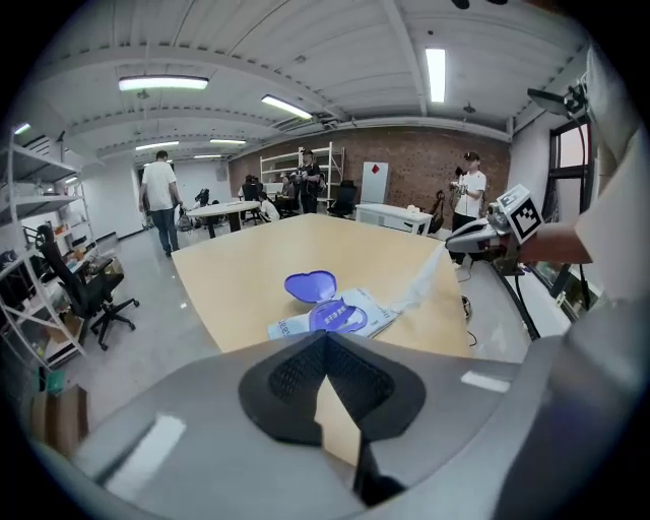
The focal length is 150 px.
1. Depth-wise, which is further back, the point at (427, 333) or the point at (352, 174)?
The point at (352, 174).
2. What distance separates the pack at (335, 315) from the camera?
Approximately 23.6 cm.
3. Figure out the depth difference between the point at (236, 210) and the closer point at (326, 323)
Approximately 136.0 cm.
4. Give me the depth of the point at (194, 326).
Approximately 101.9 cm.
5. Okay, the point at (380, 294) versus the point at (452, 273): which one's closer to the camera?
The point at (380, 294).
